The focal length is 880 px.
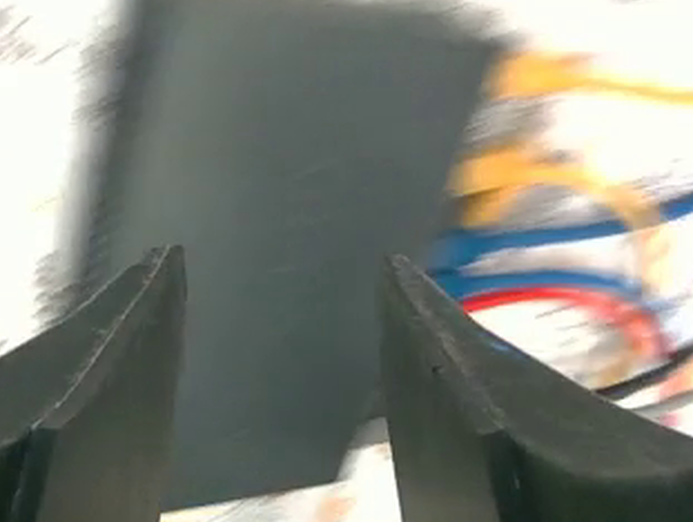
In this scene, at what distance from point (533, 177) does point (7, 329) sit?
0.177m

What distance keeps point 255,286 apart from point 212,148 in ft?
0.157

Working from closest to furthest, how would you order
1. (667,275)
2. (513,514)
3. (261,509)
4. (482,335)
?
1. (513,514)
2. (482,335)
3. (261,509)
4. (667,275)

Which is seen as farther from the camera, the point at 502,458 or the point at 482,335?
the point at 482,335

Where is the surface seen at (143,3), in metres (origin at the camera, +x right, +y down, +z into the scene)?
(-0.048, -0.061, 0.199)

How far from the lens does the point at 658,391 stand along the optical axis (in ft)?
1.480

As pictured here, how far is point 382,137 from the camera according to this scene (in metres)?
0.225

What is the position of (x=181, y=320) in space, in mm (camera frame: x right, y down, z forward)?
(-28, 10, 146)

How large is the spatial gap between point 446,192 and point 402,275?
12.5 cm

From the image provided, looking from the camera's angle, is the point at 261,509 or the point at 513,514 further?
the point at 261,509

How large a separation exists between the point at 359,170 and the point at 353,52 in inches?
1.44

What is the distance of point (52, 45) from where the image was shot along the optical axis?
0.195m

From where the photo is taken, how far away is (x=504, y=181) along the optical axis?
11.52 inches

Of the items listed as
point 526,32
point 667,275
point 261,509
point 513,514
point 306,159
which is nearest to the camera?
point 513,514

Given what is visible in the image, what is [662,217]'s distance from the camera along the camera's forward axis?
0.368m

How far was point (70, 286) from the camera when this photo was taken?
9.23 inches

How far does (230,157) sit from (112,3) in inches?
1.79

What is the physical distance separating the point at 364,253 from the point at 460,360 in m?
0.152

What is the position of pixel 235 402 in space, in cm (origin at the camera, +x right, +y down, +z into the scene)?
(-3.2, 4.0, 25.4)

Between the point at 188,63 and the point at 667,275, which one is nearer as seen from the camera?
the point at 188,63

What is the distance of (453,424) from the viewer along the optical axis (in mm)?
84

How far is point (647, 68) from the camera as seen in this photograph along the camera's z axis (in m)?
0.310

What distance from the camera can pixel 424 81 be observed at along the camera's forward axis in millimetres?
222
